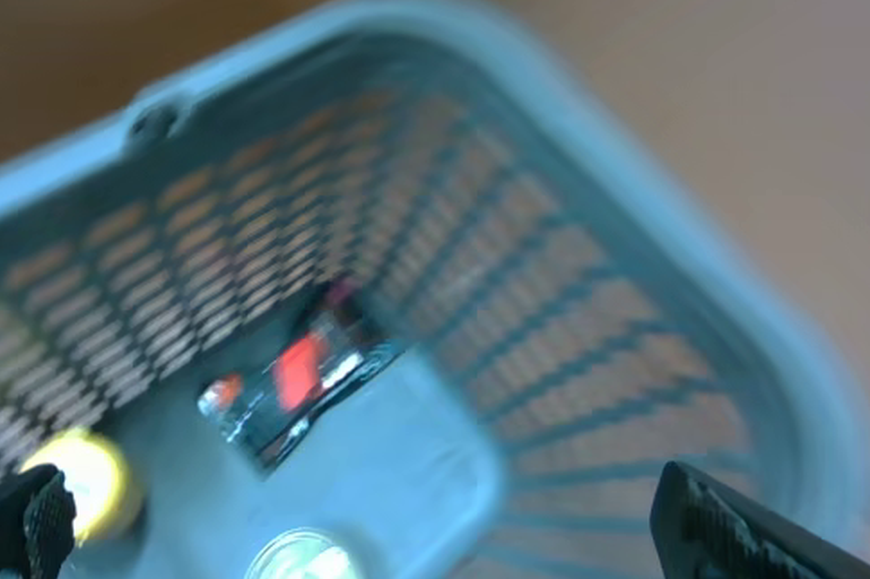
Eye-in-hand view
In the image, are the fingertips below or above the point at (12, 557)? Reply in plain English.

In the image, the fingertips are above the point at (12, 557).

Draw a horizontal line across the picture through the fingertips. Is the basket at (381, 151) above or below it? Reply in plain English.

The basket at (381, 151) appears above the fingertips in the picture.

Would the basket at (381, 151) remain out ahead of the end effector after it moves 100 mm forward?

yes

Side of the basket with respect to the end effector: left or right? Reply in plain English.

Relative to my fingers, the basket is on my right.

